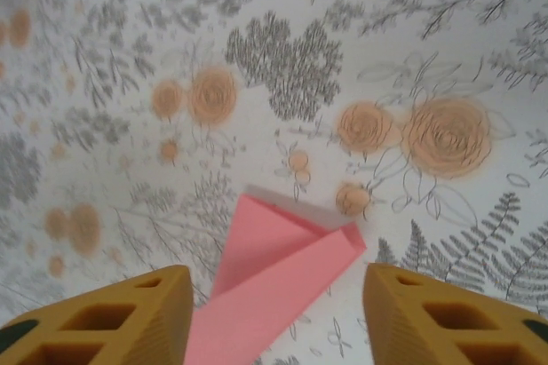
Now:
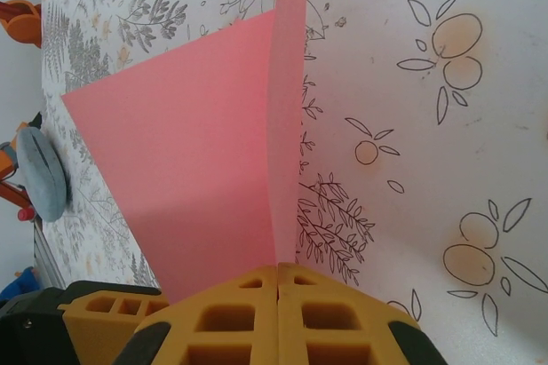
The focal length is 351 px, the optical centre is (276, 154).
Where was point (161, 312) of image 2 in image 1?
on the gripper
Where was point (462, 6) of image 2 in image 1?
[298, 148]
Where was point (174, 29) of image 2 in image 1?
[117, 139]
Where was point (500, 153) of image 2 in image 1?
[320, 212]
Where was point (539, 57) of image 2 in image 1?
[328, 172]
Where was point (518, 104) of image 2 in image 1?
[324, 191]
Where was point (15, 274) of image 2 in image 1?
out of view
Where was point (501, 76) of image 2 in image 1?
[316, 180]
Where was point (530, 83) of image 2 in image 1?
[327, 183]
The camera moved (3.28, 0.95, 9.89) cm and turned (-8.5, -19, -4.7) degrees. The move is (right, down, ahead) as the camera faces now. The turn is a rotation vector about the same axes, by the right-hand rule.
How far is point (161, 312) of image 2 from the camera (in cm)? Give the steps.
Same point in image 1: it moves with the camera, so can't triangulate
Depth by eye ≈ 6.8 cm
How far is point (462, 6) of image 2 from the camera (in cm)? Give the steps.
Same point in image 1: (298, 148)
Lens distortion: small
Without the rotation = (298, 148) rotated by (8.5, 19, 4.7) degrees = (426, 99)
Disparity in y = 99 - 6 = 93 px
Pixels from centre = 99 - 154 = -55 px
Depth = (focal length * move down - pixels from centre * move ahead) / disparity = (351 * 0.95 - (-55) * 9.89) / 93 = (333.45 - (-543.95)) / 93 = 877.4 / 93 = 9.4 cm
